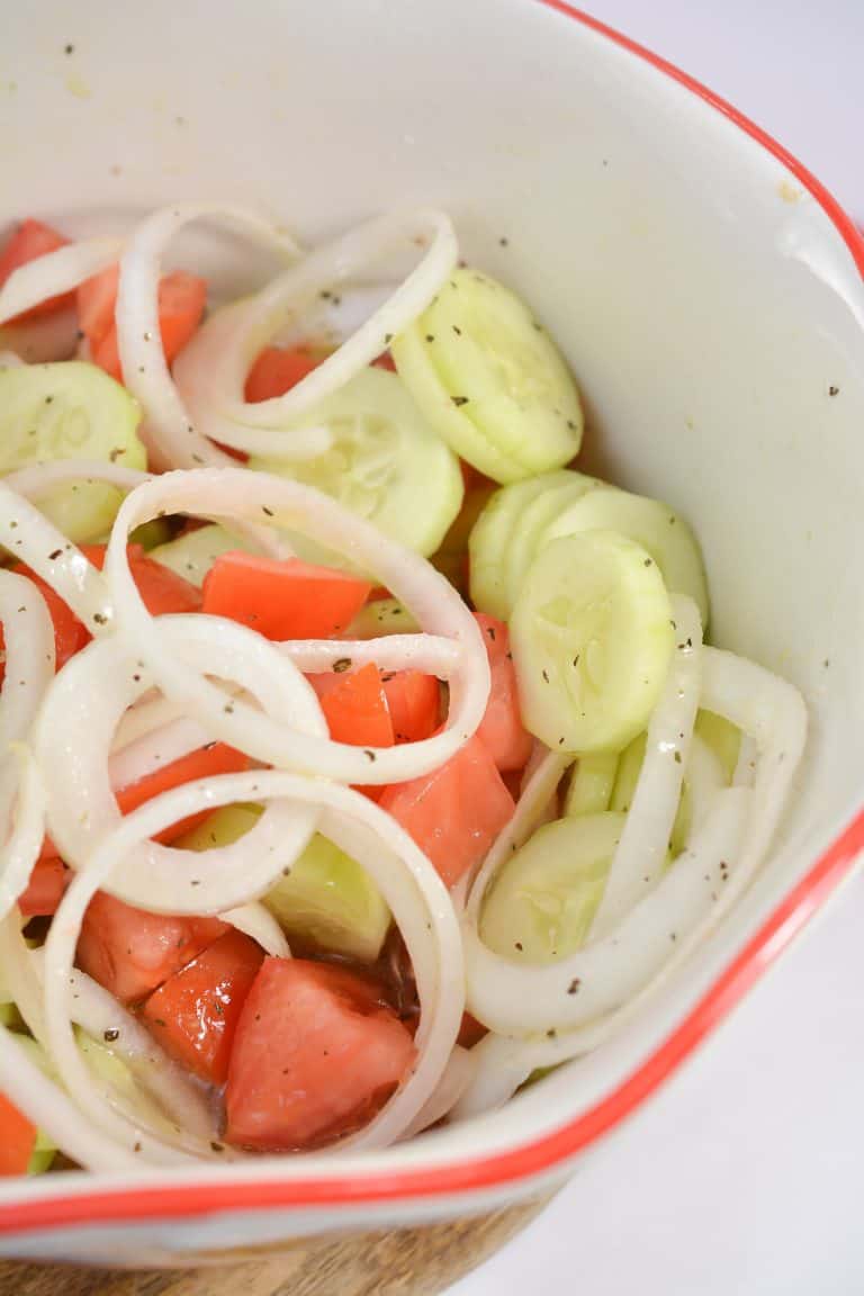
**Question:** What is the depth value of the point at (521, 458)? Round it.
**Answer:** 40 cm

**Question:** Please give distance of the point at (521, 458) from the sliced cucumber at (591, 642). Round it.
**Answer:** 5 cm

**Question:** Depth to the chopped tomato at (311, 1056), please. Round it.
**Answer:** 34 cm

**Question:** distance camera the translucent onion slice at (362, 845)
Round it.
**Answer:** 35 cm

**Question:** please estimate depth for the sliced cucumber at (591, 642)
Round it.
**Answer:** 36 cm

